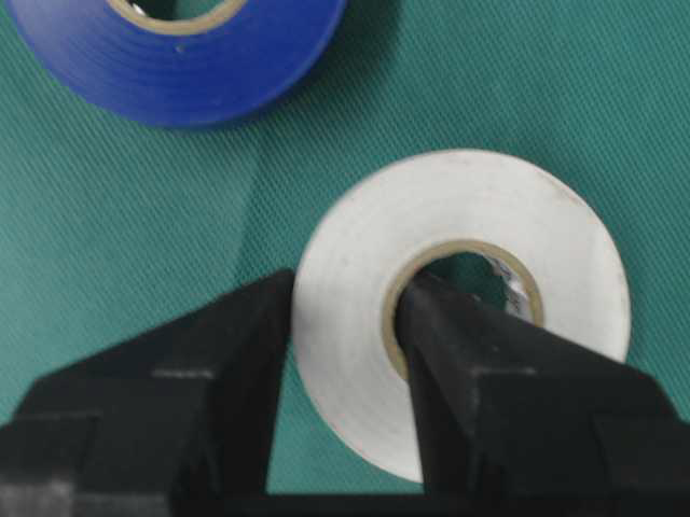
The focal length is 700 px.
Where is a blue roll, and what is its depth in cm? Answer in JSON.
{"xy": [209, 69], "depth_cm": 15.1}
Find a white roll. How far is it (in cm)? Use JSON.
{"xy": [435, 205], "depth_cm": 15.3}
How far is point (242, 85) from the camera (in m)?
0.151
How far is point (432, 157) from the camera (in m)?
0.152
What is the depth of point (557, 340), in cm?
10.2
